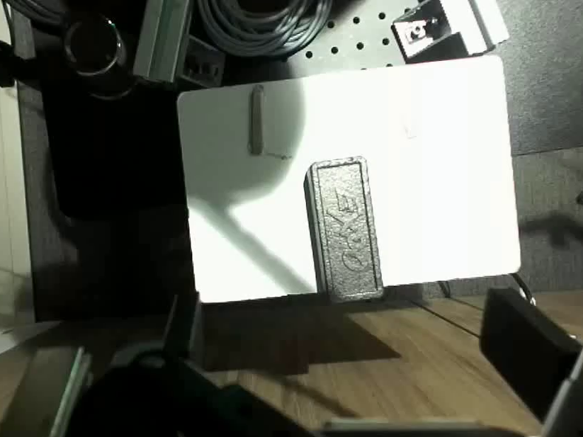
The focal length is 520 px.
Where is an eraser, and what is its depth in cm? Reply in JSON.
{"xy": [346, 230], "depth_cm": 46.4}
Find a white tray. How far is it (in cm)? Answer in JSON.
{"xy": [451, 227], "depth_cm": 47.3}
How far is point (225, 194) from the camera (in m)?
0.491
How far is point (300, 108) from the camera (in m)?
0.485
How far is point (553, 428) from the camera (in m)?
0.087
